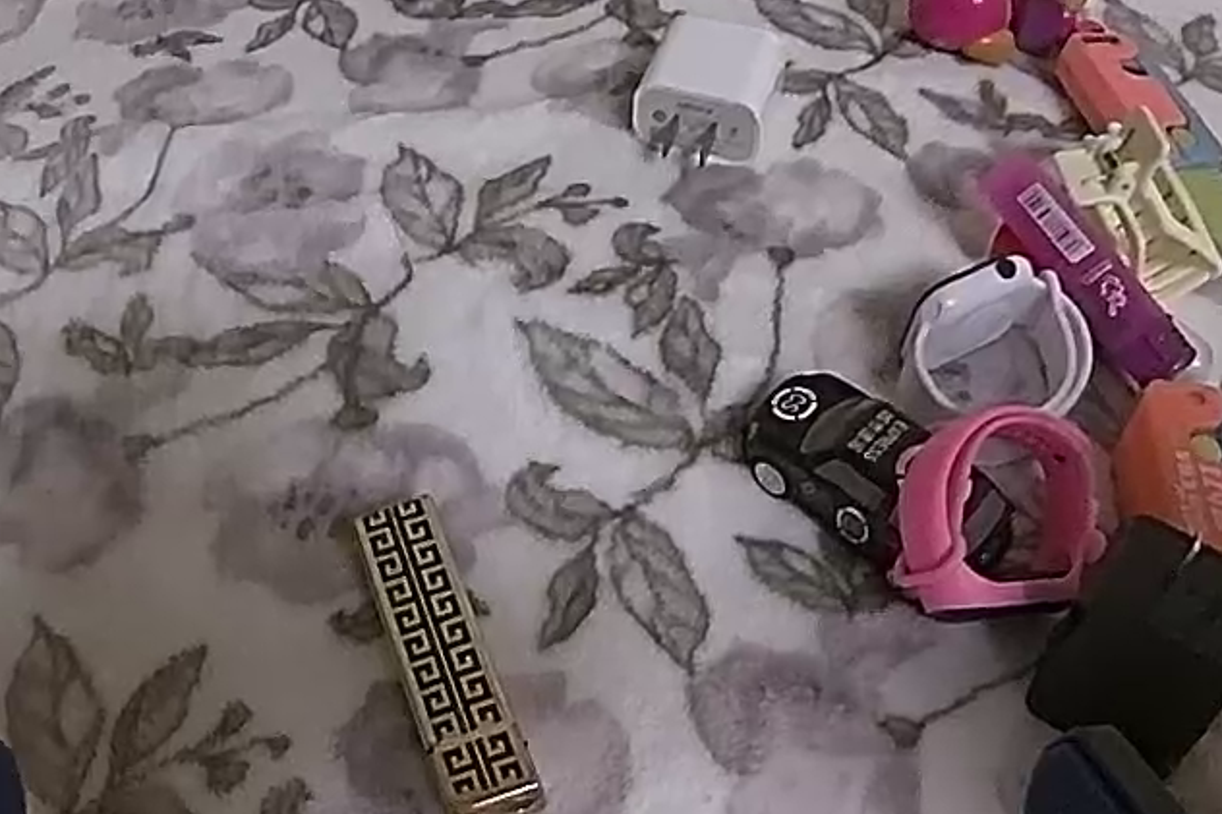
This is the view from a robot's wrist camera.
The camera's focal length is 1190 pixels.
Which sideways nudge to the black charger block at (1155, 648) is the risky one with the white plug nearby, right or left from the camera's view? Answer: Left
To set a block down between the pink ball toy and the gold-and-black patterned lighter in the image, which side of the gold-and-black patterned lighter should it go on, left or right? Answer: Right
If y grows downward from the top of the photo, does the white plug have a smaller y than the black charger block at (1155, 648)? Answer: Yes
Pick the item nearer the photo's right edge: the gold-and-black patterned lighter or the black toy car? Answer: The black toy car
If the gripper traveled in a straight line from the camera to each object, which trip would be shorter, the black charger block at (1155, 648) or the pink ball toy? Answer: The black charger block
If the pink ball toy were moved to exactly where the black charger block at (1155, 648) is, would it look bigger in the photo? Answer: Yes
